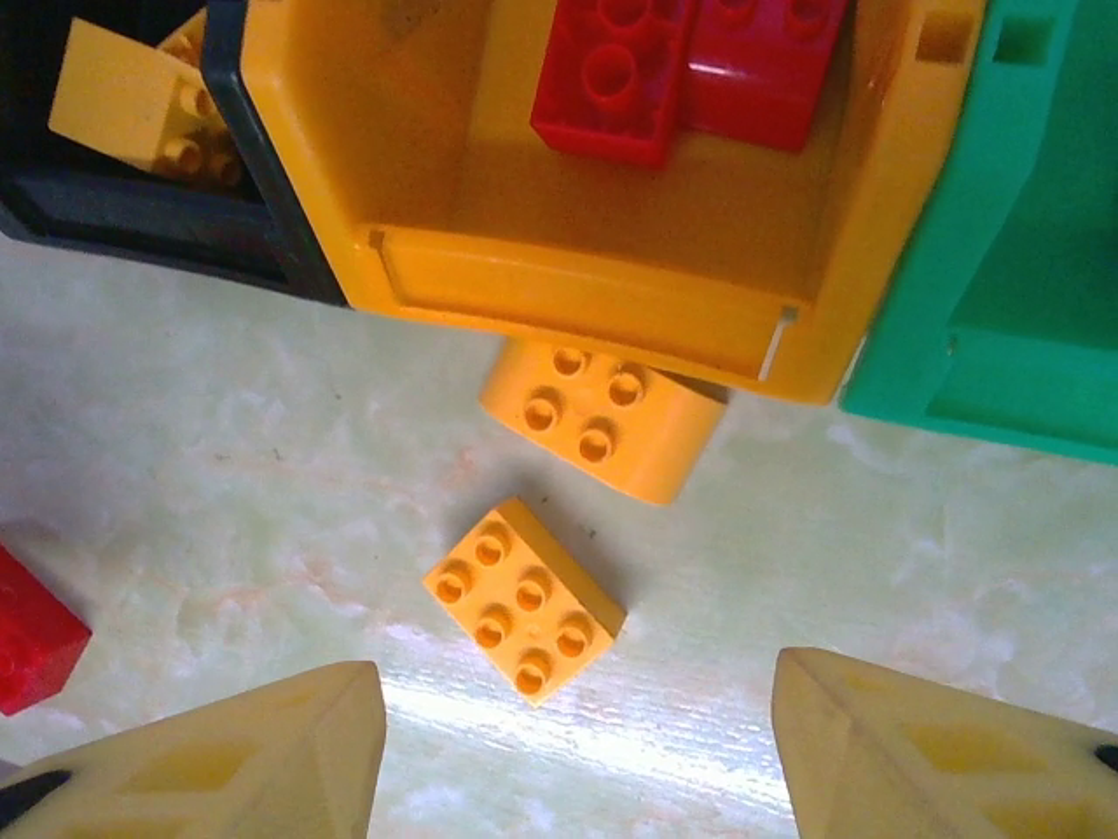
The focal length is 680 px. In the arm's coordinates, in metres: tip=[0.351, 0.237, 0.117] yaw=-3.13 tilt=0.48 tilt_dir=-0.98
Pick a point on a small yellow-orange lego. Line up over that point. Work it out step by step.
Small yellow-orange lego: pixel (521, 600)
Spot straight below the gripper: (675, 536)
Error right in the image: about -0.038 m
Error up in the image: about -0.015 m
Image right, in the arm's axes = (cos(yaw), sin(yaw)) = (cos(-3.13), sin(-3.13)) = (-1.000, -0.012)
Image up, in the arm's axes = (-sin(yaw), cos(yaw)) = (0.012, -1.000)
Move = error right * image right + error up * image up = -0.038 * (-1.000, -0.012) + (-0.015) * (0.012, -1.000) = (0.038, 0.015) m
Target = tip + move = (0.351, 0.237) + (0.038, 0.015) = (0.389, 0.252) m
Distance to move = sqrt(0.038^2 + 0.015^2) = 0.041 m
Lined up already (within 0.02 m)? 0.041 >= 0.02, so no
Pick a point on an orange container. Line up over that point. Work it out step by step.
Orange container: pixel (577, 282)
Spot straight below the gripper: (675, 536)
Error right in the image: about -0.013 m
Error up in the image: about 0.064 m
Image right, in the arm's axes = (cos(yaw), sin(yaw)) = (cos(-3.13), sin(-3.13)) = (-1.000, -0.012)
Image up, in the arm's axes = (-sin(yaw), cos(yaw)) = (0.012, -1.000)
Move = error right * image right + error up * image up = -0.013 * (-1.000, -0.012) + 0.064 * (0.012, -1.000) = (0.014, -0.064) m
Target = tip + move = (0.351, 0.237) + (0.014, -0.064) = (0.365, 0.173) m
Distance to move = sqrt(0.014^2 + (-0.064)^2) = 0.066 m
Lined up already (within 0.02 m)? 0.066 >= 0.02, so no
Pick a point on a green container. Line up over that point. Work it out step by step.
Green container: pixel (1014, 264)
Spot straight below the gripper: (675, 536)
Error right in the image: about 0.083 m
Error up in the image: about 0.068 m
Image right, in the arm's axes = (cos(yaw), sin(yaw)) = (cos(-3.13), sin(-3.13)) = (-1.000, -0.012)
Image up, in the arm's axes = (-sin(yaw), cos(yaw)) = (0.012, -1.000)
Move = error right * image right + error up * image up = 0.083 * (-1.000, -0.012) + 0.068 * (0.012, -1.000) = (-0.082, -0.069) m
Target = tip + move = (0.351, 0.237) + (-0.082, -0.069) = (0.269, 0.168) m
Distance to move = sqrt((-0.082)^2 + (-0.069)^2) = 0.107 m
Lined up already (within 0.02 m)? 0.107 >= 0.02, so no
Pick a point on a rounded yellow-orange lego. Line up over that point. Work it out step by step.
Rounded yellow-orange lego: pixel (603, 420)
Spot straight below the gripper: (675, 536)
Error right in the image: about -0.015 m
Error up in the image: about 0.033 m
Image right, in the arm's axes = (cos(yaw), sin(yaw)) = (cos(-3.13), sin(-3.13)) = (-1.000, -0.012)
Image up, in the arm's axes = (-sin(yaw), cos(yaw)) = (0.012, -1.000)
Move = error right * image right + error up * image up = -0.015 * (-1.000, -0.012) + 0.033 * (0.012, -1.000) = (0.015, -0.033) m
Target = tip + move = (0.351, 0.237) + (0.015, -0.033) = (0.366, 0.204) m
Distance to move = sqrt(0.015^2 + (-0.033)^2) = 0.036 m
Lined up already (within 0.02 m)? 0.036 >= 0.02, so no
